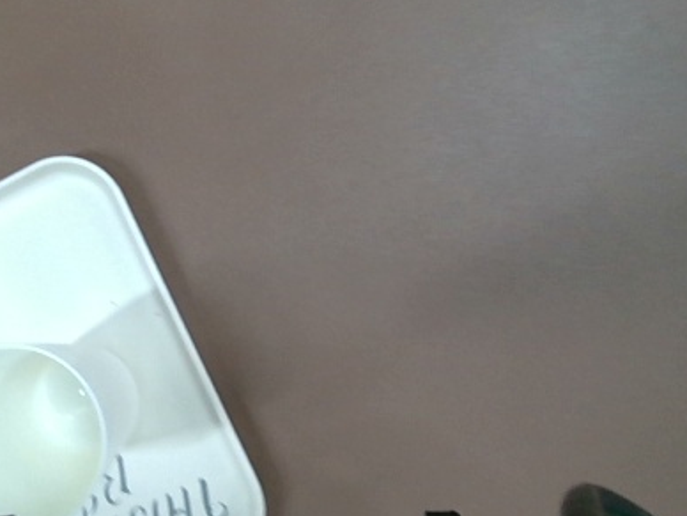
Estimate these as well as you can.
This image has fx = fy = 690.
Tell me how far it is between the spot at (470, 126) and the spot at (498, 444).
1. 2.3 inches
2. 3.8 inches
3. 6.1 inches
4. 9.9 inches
3

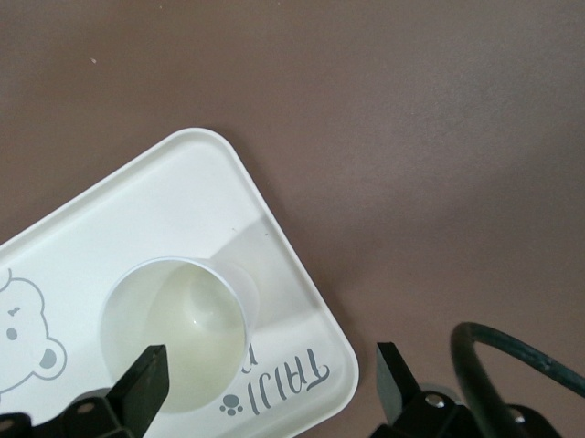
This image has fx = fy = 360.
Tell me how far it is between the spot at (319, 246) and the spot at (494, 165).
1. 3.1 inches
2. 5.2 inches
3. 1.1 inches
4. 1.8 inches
2

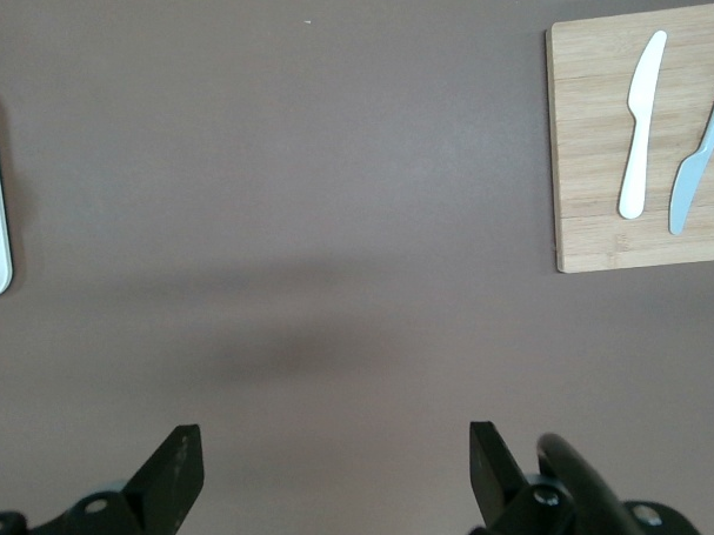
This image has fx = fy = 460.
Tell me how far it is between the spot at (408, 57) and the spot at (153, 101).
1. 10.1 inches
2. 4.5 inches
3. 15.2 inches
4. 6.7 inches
1

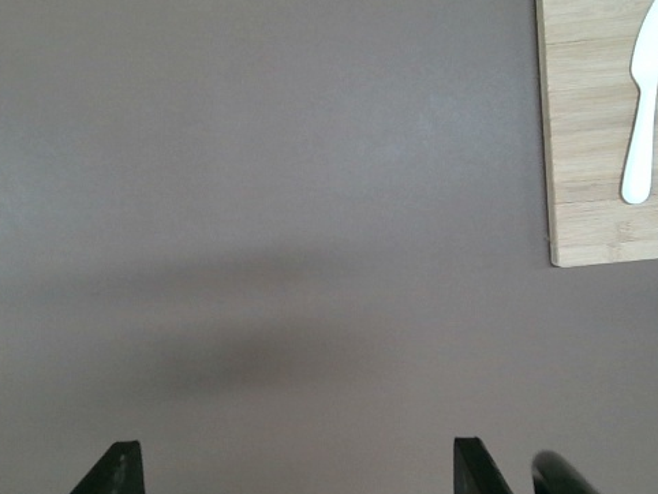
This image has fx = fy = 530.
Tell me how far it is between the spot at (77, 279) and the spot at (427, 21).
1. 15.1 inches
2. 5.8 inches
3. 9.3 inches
1

